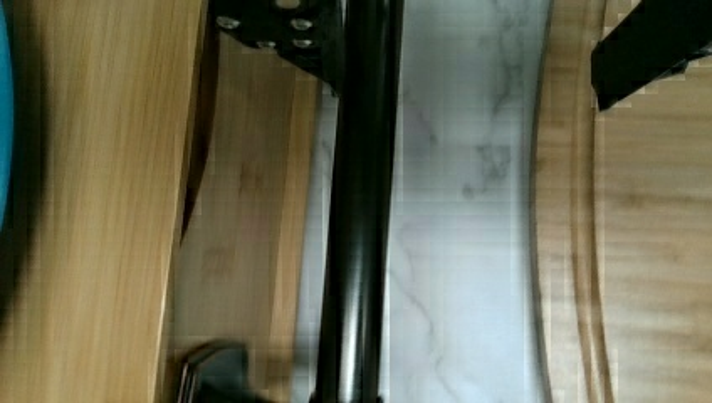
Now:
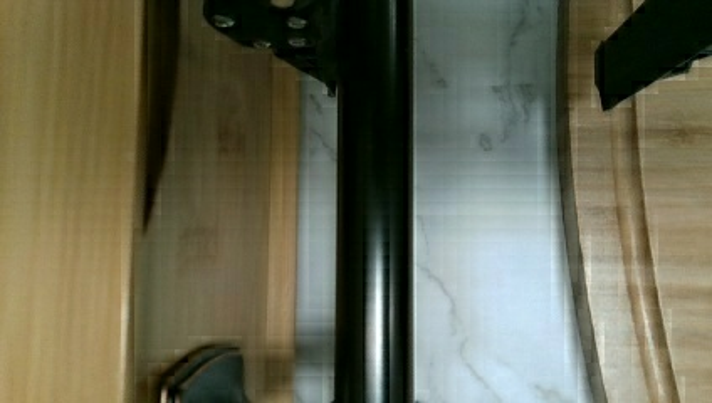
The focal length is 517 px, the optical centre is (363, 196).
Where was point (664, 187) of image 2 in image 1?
[613, 242]
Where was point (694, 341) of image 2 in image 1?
[633, 375]
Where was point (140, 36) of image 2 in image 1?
[189, 110]
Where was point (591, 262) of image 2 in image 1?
[550, 301]
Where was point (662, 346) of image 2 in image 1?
[605, 374]
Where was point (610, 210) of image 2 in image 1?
[567, 257]
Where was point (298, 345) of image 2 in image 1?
[296, 353]
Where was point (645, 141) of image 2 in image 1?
[600, 200]
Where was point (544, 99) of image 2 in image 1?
[519, 161]
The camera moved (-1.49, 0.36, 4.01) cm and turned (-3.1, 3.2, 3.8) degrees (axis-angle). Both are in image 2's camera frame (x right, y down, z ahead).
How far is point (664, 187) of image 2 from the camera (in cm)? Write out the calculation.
In image 1: (613, 242)
Lens distortion: small
Corrected for the turn = (613, 242) rotated by (3.1, -3.2, -3.8) degrees = (579, 198)
Parallax in x = 579 − 664 = -85 px
Pixels from centre = 579 − 363 = 216 px
Depth = (focal length × move right − pixels from centre × move ahead) ÷ parallax = (517 × (-1.49) − 216 × 4.01) ÷ (-85) = (-770.33 − 866.16) ÷ (-85) = -1636.49 ÷ (-85) = 19.3 cm
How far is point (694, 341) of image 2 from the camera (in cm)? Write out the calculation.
In image 1: (633, 375)
Lens distortion: small
Corrected for the turn = (633, 375) rotated by (3.1, -3.2, -3.8) degrees = (603, 323)
Parallax in x = 603 − 694 = -91 px
Pixels from centre = 603 − 363 = 240 px
Depth = (focal length × move right − pixels from centre × move ahead) ÷ parallax = (517 × (-1.49) − 240 × 4.01) ÷ (-91) = (-770.33 − 962.4) ÷ (-91) = -1732.73 ÷ (-91) = 19.0 cm
